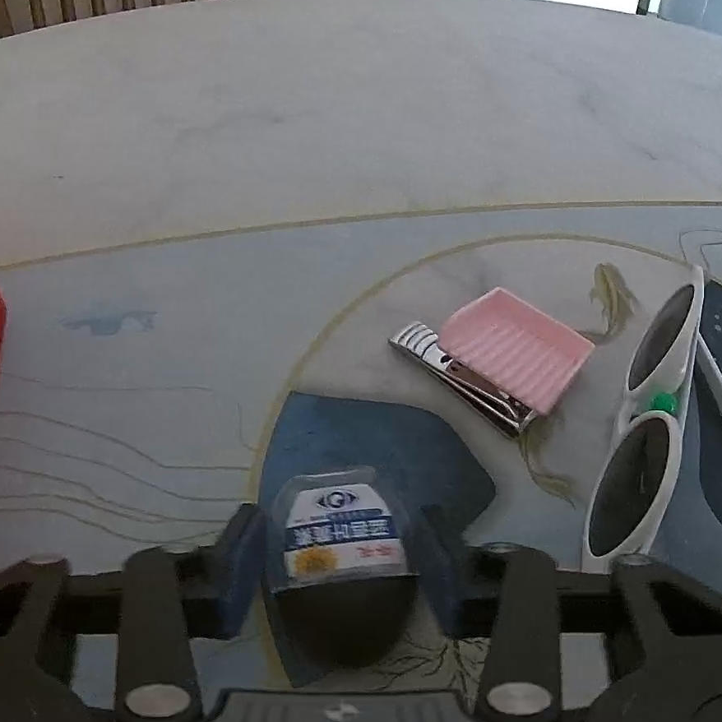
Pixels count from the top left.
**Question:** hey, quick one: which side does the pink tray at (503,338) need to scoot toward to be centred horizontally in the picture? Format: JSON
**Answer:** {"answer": "left"}

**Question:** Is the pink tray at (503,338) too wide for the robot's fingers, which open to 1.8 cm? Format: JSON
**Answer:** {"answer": true}

